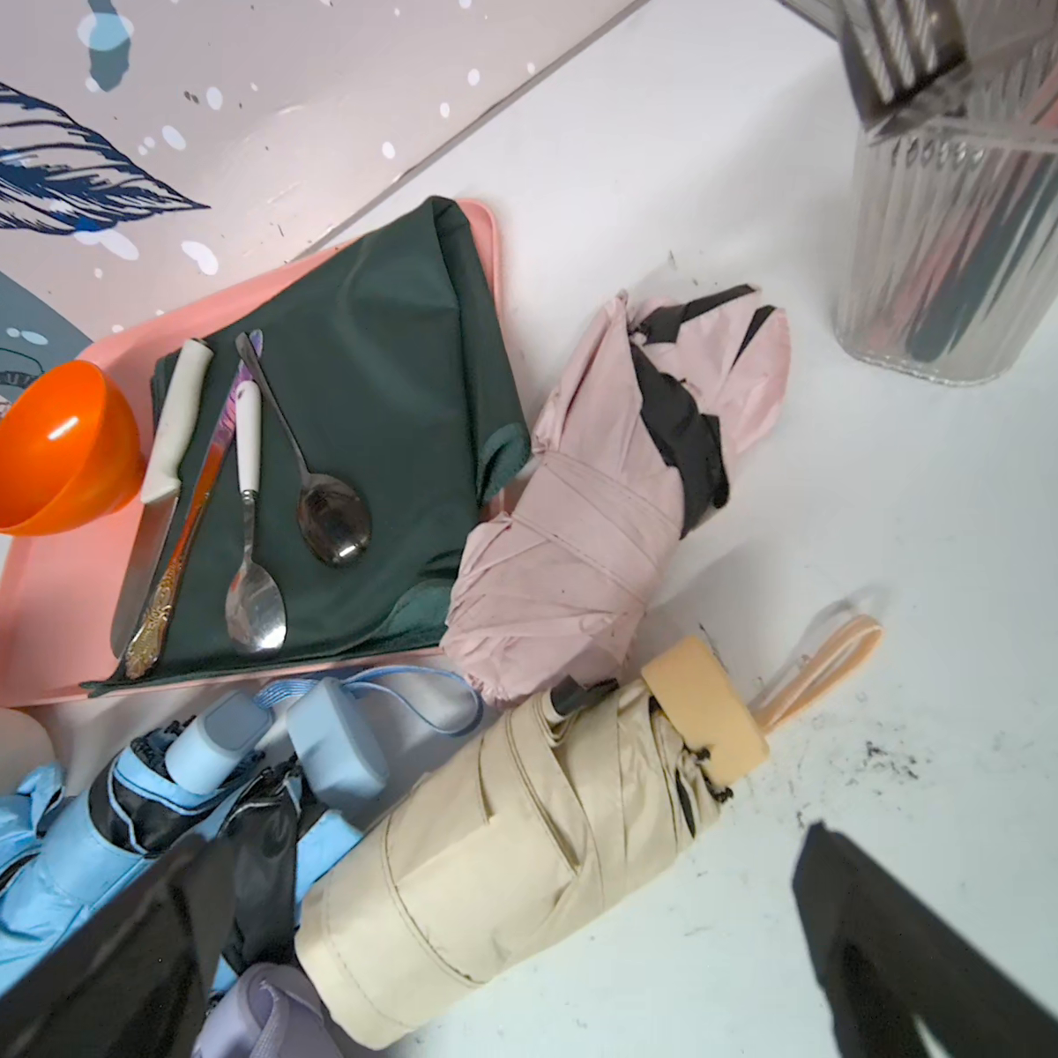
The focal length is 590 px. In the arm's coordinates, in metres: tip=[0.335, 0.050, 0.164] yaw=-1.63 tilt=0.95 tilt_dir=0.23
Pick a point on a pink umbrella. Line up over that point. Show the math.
Pink umbrella: at (584, 524)
Where the gripper would land: (637, 840)
Error right in the picture ≈ -0.009 m
Error up in the picture ≈ 0.100 m
Picture right, in the arm's axes = (cos(yaw), sin(yaw)) = (cos(-1.63), sin(-1.63)) = (-0.059, -0.998)
Picture up, in the arm's axes = (-sin(yaw), cos(yaw)) = (0.998, -0.059)
Move = error right × picture right + error up × picture up = -0.009 × (-0.059, -0.998) + 0.100 × (0.998, -0.059) = (0.100, 0.003) m
Goal = tip + move = (0.335, 0.050) + (0.100, 0.003) = (0.435, 0.053) m
Length of the move = √(0.100² + 0.003²) = 0.100 m
Lined up before the move (within 0.02 m)? 0.100 ≥ 0.02, so no
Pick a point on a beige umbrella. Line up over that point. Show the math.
Beige umbrella: at (465, 897)
Where the gripper would land: (637, 840)
Error right in the picture ≈ -0.054 m
Error up in the picture ≈ -0.015 m
Picture right, in the arm's axes = (cos(yaw), sin(yaw)) = (cos(-1.63), sin(-1.63)) = (-0.059, -0.998)
Picture up, in the arm's axes = (-sin(yaw), cos(yaw)) = (0.998, -0.059)
Move = error right × picture right + error up × picture up = -0.054 × (-0.059, -0.998) + (-0.015) × (0.998, -0.059) = (-0.012, 0.055) m
Goal = tip + move = (0.335, 0.050) + (-0.012, 0.055) = (0.323, 0.105) m
Length of the move = √((-0.012)² + 0.055²) = 0.056 m
Lined up before the move (within 0.02 m)? 0.056 ≥ 0.02, so no
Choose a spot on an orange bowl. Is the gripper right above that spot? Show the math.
Orange bowl: at (55, 449)
Where the gripper would land: (637, 840)
Error right in the picture ≈ -0.374 m
Error up in the picture ≈ 0.212 m
Picture right, in the arm's axes = (cos(yaw), sin(yaw)) = (cos(-1.63), sin(-1.63)) = (-0.059, -0.998)
Picture up, in the arm's axes = (-sin(yaw), cos(yaw)) = (0.998, -0.059)
Move = error right × picture right + error up × picture up = -0.374 × (-0.059, -0.998) + 0.212 × (0.998, -0.059) = (0.234, 0.361) m
Goal = tip + move = (0.335, 0.050) + (0.234, 0.361) = (0.569, 0.411) m
Length of the move = √(0.234² + 0.361²) = 0.430 m
Lined up (within 0.02 m)? 0.430 ≥ 0.02, so no
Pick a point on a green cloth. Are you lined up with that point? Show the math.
Green cloth: at (391, 368)
Where the gripper would land: (637, 840)
Error right in the picture ≈ -0.125 m
Error up in the picture ≈ 0.224 m
Picture right, in the arm's axes = (cos(yaw), sin(yaw)) = (cos(-1.63), sin(-1.63)) = (-0.059, -0.998)
Picture up, in the arm's axes = (-sin(yaw), cos(yaw)) = (0.998, -0.059)
Move = error right × picture right + error up × picture up = -0.125 × (-0.059, -0.998) + 0.224 × (0.998, -0.059) = (0.231, 0.112) m
Goal = tip + move = (0.335, 0.050) + (0.231, 0.112) = (0.566, 0.162) m
Length of the move = √(0.231² + 0.112²) = 0.257 m
Lined up (within 0.02 m)? 0.257 ≥ 0.02, so no
